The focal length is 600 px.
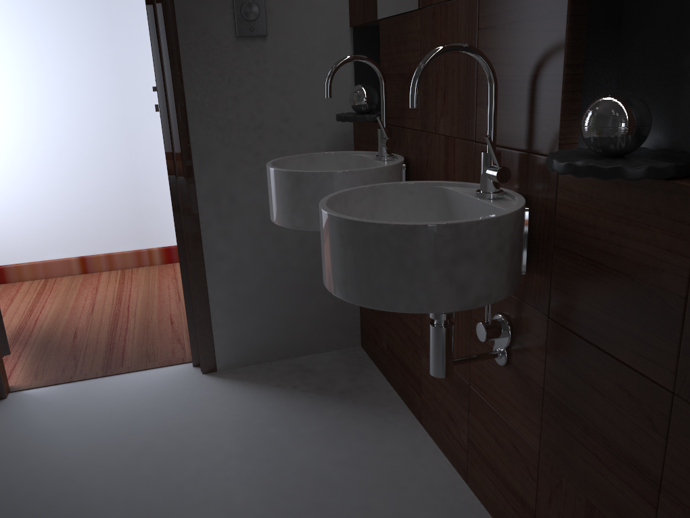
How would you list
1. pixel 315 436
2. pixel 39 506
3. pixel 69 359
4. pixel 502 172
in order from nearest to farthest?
pixel 502 172
pixel 39 506
pixel 315 436
pixel 69 359

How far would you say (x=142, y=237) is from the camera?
12.2 feet

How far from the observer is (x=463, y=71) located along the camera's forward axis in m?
1.41

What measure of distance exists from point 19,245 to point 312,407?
2.36 m

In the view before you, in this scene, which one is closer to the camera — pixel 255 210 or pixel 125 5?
pixel 255 210

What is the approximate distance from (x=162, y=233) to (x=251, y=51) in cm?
192

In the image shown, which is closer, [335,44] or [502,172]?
[502,172]

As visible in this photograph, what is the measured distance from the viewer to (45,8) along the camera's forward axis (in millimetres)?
3223

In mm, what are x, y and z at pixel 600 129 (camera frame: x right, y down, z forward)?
(389, -196, 910)

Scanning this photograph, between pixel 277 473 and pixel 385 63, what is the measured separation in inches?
50.8

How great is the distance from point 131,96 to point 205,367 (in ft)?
6.18

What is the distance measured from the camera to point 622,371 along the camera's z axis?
39.8 inches

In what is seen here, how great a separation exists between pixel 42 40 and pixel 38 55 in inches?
3.3

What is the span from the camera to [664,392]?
3.04ft

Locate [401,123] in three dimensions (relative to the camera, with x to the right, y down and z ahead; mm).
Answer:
(170, -409, 1810)

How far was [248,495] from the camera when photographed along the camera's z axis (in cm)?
168

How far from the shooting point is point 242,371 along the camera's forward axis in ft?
7.79

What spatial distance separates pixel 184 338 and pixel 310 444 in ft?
3.37

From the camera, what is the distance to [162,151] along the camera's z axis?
3599 millimetres

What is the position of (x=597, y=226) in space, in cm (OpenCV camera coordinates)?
(43, -6, 103)

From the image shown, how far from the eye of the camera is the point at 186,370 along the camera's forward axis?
2404mm

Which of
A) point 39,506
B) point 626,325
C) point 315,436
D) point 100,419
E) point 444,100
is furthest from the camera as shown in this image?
point 100,419

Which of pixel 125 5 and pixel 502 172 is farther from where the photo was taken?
pixel 125 5
